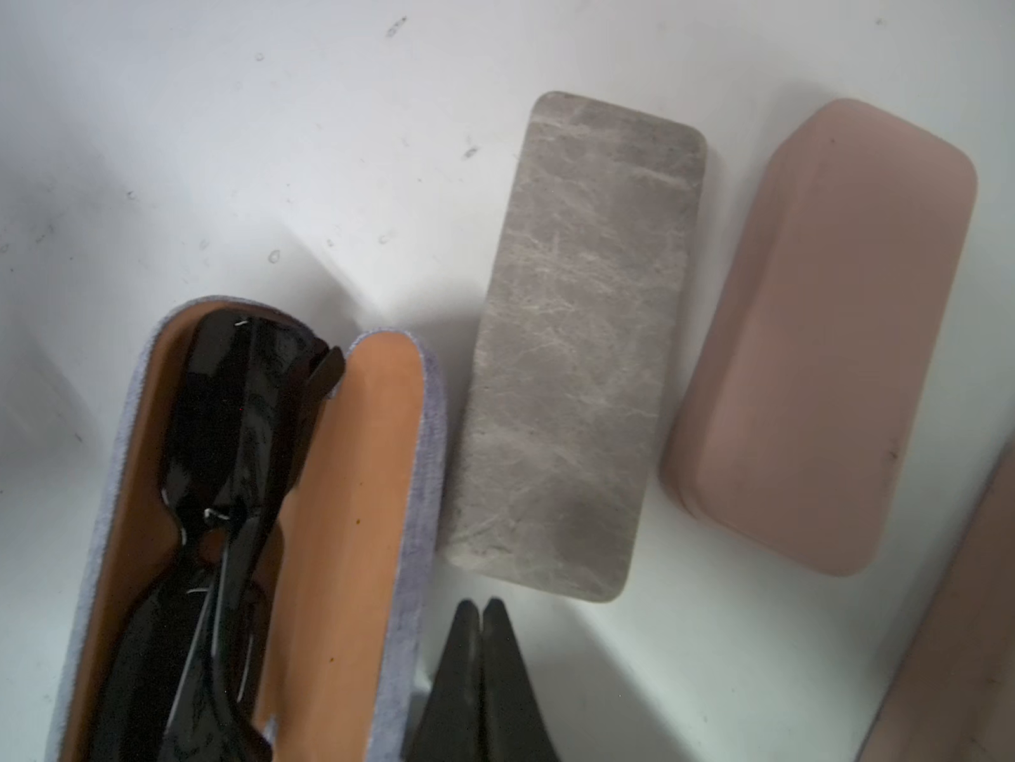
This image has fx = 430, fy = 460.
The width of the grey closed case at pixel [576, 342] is 2.5 in.
